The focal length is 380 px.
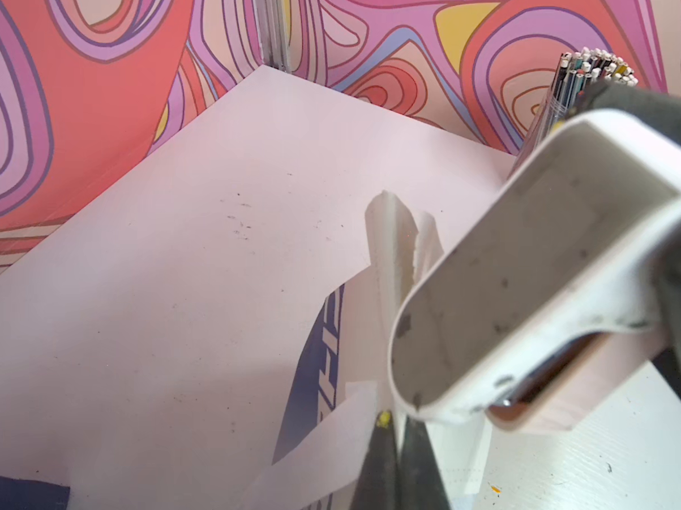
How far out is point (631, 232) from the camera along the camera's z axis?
0.045 m

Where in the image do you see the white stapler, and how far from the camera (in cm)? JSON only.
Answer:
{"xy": [524, 263], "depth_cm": 5.8}

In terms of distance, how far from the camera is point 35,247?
0.473 metres

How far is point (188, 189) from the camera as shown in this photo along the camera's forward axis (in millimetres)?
522

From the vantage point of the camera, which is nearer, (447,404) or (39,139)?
(447,404)

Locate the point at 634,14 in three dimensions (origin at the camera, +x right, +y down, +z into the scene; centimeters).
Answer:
(36.6, -28.0, 40.4)

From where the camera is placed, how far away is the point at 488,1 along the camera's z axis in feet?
1.569

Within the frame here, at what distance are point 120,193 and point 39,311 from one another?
0.506ft

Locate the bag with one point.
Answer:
(317, 350)

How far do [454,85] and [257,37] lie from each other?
1.161 ft

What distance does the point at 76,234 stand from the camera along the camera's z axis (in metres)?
0.483

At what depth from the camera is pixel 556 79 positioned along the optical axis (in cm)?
39.7

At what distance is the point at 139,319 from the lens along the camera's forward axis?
426 millimetres

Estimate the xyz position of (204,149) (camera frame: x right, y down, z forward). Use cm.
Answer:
(-18.9, -14.3, 56.5)

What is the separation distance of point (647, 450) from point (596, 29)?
1.525 ft

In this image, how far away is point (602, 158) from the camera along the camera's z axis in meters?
0.051

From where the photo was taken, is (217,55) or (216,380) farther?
(217,55)

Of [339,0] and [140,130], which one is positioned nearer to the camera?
[140,130]
